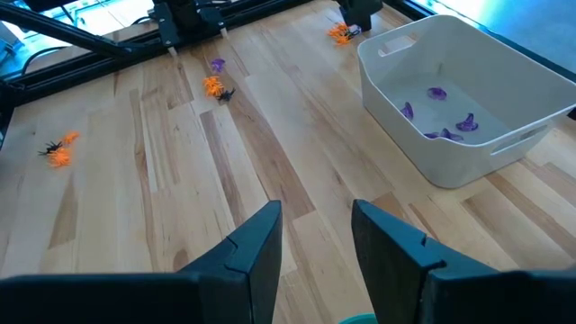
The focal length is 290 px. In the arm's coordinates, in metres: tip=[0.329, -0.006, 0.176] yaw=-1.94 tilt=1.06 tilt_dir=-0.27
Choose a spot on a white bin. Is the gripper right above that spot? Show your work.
White bin: pixel (499, 85)
Spot straight below the gripper: (343, 320)
Offset right in the picture ≈ 0.205 m
Offset up in the picture ≈ 0.229 m
Picture right, in the arm's axes = (cos(yaw), sin(yaw)) = (cos(-1.94), sin(-1.94)) = (-0.361, -0.933)
Picture up, in the arm's axes = (-sin(yaw), cos(yaw)) = (0.933, -0.361)
Move = offset right · picture right + offset up · picture up = 0.205 · (-0.361, -0.933) + 0.229 · (0.933, -0.361) = (0.140, -0.274) m
New position = tip + move = (0.329, -0.006) + (0.140, -0.274) = (0.469, -0.280) m
Length of the move = √(0.140² + (-0.274)²) = 0.308 m
Lined up (within 0.02 m)? 0.308 ≥ 0.02, so no
